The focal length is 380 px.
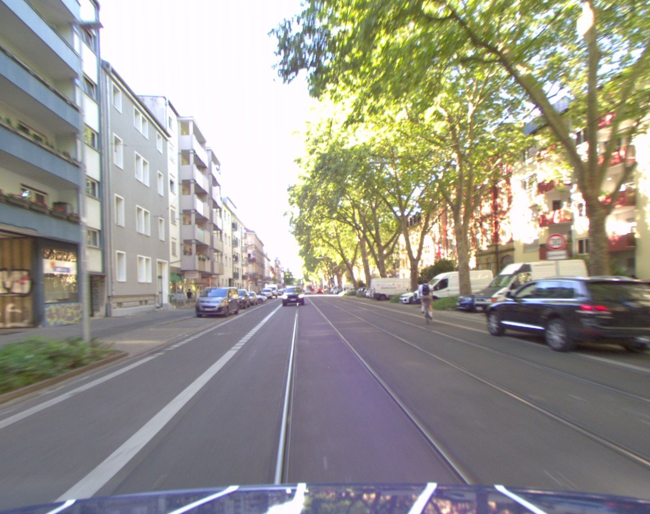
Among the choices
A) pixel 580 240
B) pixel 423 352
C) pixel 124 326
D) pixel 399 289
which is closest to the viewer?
pixel 423 352

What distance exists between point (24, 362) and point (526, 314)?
11.3 meters

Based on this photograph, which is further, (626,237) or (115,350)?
(626,237)

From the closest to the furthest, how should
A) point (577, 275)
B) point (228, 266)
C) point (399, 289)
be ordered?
point (577, 275)
point (399, 289)
point (228, 266)

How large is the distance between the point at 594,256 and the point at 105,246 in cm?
2251

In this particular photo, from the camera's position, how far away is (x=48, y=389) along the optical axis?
6.62 m

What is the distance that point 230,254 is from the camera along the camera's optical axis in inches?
2300

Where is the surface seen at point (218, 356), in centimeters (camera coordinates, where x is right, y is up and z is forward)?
(-281, -263, 972)

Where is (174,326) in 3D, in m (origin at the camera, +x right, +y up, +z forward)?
(-7.37, -3.40, 18.09)

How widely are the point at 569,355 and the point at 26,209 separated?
1787cm

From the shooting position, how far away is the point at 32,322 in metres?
15.0

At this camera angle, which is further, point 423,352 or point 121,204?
point 121,204

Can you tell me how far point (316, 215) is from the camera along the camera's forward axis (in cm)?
4938

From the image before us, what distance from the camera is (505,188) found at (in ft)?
135

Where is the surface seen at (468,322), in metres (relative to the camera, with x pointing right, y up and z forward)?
(6.86, -3.21, 18.87)

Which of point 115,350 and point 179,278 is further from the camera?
point 179,278

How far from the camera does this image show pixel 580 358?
912cm

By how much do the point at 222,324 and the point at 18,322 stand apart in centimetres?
865

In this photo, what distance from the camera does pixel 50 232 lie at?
50.6 ft

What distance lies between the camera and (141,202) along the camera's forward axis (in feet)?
84.8

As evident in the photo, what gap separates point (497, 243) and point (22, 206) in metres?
41.2

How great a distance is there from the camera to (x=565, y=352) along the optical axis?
27.7 ft

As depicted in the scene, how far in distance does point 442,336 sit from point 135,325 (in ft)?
44.3
